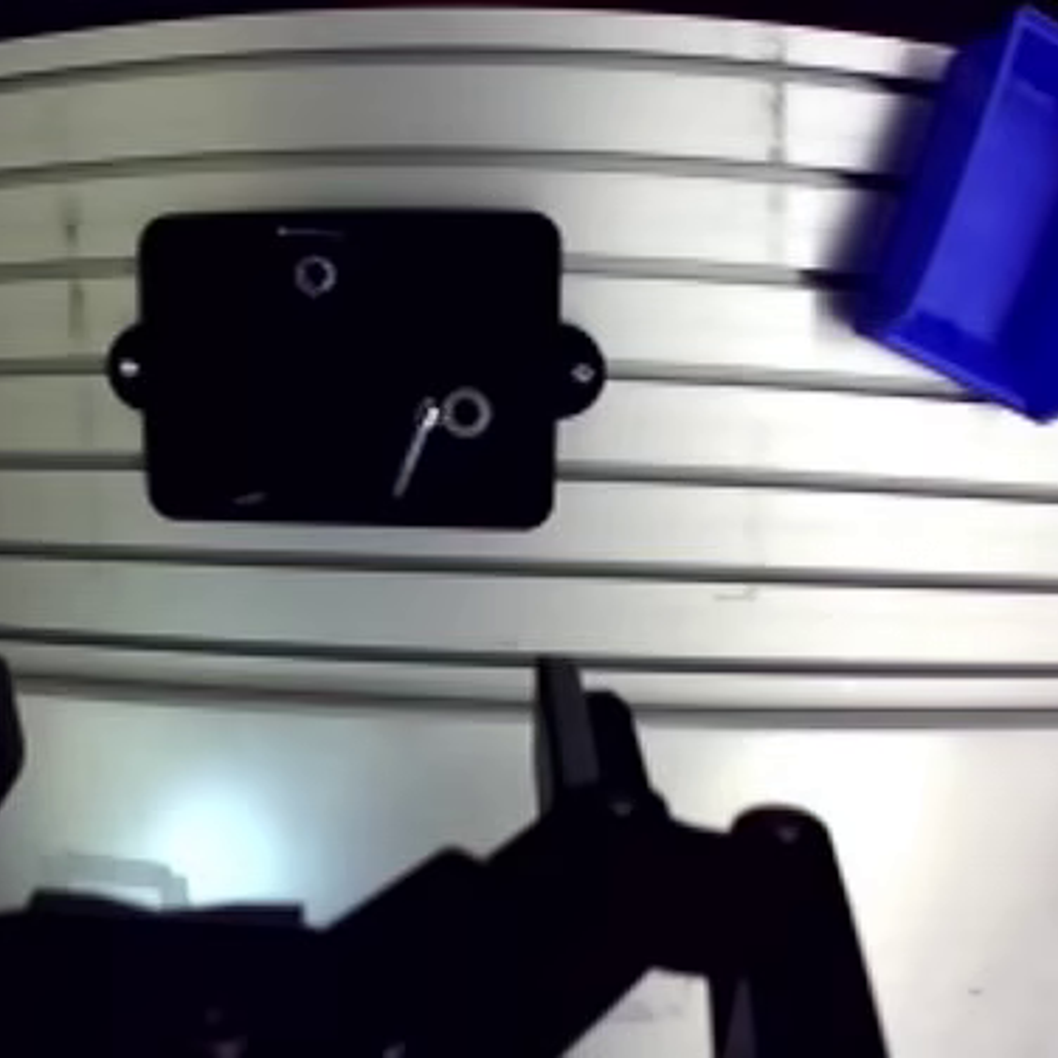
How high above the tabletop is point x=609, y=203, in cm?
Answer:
Around 0.0cm.
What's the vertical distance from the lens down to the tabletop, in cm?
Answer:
Around 51.5cm.
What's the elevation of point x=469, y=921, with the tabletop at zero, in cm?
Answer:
Around 43.1cm.
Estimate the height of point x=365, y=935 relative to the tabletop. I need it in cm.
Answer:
Around 43.4cm.
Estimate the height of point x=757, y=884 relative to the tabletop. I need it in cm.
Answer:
Around 41.8cm.
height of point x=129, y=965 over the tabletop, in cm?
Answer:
Around 43.9cm.
